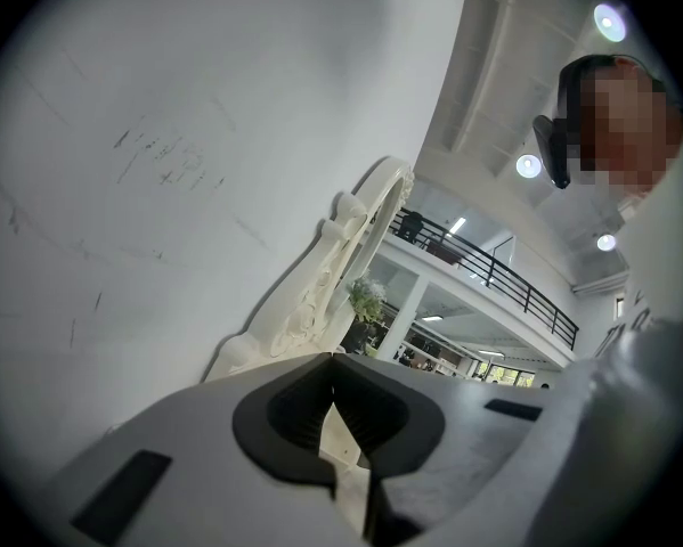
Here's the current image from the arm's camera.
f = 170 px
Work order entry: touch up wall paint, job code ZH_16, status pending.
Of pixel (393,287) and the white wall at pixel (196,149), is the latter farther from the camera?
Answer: No
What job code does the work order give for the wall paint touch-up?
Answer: The job code is ZH_16.
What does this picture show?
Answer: A wide-angle view past a gripper's dark jaws shows a scuffed white wall, an ornate white mirror frame, a person with a blurred face at the right, and a bright two-level interior with a railed balcony.
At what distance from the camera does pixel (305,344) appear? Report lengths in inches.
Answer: 19.9 inches
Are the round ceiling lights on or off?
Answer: On
